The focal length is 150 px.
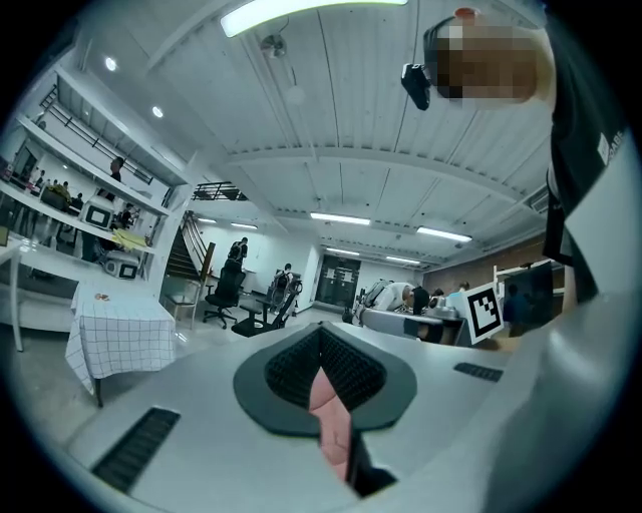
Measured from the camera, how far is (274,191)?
123.48 inches

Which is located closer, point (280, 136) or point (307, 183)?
point (280, 136)

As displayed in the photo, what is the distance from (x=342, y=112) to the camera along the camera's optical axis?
1257 millimetres

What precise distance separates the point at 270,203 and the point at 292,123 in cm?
243.9

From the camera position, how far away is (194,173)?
1665 millimetres

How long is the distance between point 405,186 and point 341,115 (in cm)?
147.0

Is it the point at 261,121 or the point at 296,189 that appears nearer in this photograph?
the point at 261,121

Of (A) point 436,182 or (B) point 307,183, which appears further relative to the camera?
(B) point 307,183

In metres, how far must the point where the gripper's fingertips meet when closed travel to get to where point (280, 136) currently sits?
2.304

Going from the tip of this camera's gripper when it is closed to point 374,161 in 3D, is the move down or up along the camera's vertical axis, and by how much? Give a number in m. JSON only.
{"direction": "up", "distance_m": 1.145}

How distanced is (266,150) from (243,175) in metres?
0.985

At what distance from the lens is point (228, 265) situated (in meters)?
2.759

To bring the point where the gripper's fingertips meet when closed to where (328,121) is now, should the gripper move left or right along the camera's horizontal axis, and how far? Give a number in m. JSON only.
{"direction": "right", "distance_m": 0.107}

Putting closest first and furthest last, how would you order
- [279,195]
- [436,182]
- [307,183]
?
[436,182] < [307,183] < [279,195]

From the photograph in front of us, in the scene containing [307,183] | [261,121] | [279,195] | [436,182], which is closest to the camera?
[261,121]

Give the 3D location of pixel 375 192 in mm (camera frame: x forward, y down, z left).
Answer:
(2467, -1045, -1008)

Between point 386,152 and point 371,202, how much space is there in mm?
1246

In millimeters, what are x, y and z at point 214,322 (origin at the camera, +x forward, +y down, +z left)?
(2133, 1200, 1773)

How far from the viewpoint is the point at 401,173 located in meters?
1.888

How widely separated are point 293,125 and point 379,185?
1579mm

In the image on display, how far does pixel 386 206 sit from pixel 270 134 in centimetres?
238.5

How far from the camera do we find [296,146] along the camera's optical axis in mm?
1831

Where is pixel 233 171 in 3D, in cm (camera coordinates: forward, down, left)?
(234.8, -146.4, 155.1)

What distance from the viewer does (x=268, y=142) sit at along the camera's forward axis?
1810mm

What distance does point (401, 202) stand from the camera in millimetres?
2519

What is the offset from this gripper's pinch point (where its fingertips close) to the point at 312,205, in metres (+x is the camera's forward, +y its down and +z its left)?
(3.320, -1.131, 0.148)

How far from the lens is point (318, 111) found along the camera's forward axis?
129.0 cm
